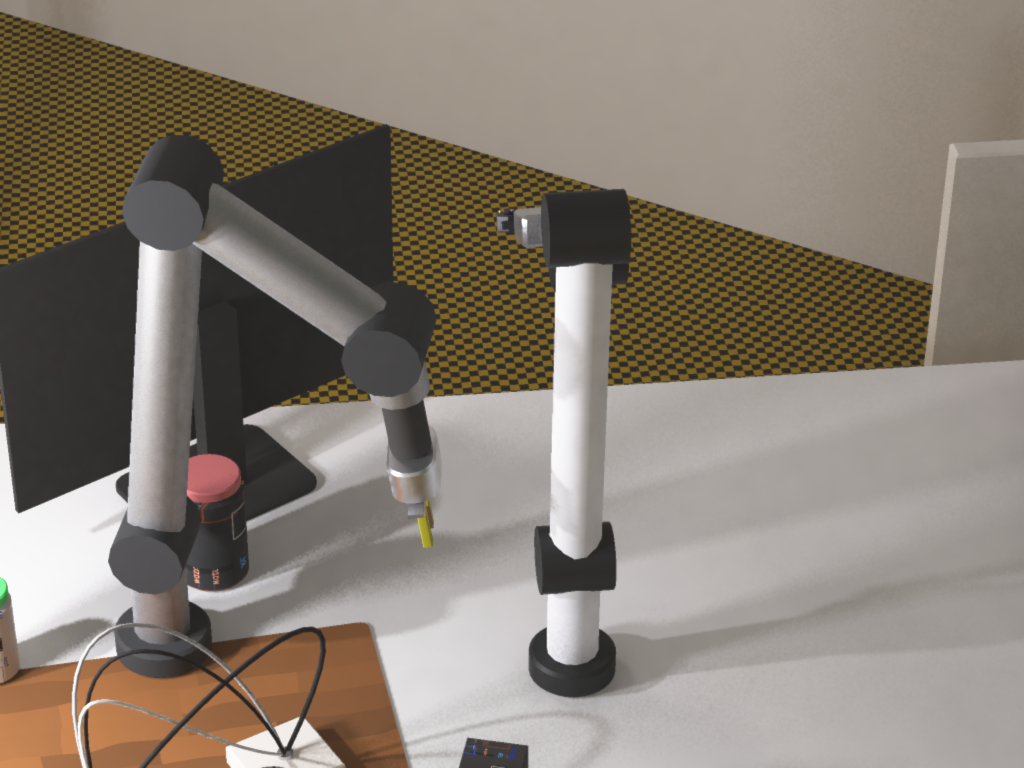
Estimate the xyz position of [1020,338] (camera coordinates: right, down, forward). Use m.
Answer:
(0.765, -0.068, 4.185)

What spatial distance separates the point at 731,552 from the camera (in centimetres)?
347.4

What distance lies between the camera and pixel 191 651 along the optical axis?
3262 millimetres

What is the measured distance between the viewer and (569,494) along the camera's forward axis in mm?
3100

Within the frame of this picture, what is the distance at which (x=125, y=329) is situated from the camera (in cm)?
334.4

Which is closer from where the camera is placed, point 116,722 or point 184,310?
point 184,310

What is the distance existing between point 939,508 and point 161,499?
1.03 meters

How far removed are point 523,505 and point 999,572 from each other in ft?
1.98

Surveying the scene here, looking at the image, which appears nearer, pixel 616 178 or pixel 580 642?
pixel 580 642

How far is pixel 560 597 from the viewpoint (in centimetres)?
319.5

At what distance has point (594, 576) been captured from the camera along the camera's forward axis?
3161 mm

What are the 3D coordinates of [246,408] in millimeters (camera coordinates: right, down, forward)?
(-337, 31, 3535)

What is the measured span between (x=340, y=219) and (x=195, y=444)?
1.243ft

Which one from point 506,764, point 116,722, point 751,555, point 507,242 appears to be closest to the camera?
point 506,764

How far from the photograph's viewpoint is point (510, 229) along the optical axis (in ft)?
11.08

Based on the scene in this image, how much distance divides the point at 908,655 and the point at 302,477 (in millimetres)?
811

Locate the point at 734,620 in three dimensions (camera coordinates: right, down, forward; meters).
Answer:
(0.269, 0.286, 3.369)

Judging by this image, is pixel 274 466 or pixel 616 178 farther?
pixel 616 178

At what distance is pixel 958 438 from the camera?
12.045ft

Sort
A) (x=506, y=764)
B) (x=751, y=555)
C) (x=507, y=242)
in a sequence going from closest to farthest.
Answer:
(x=506, y=764)
(x=751, y=555)
(x=507, y=242)

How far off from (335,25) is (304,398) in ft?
3.28

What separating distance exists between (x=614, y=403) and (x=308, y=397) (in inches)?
45.55

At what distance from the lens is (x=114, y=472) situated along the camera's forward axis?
135.62 inches
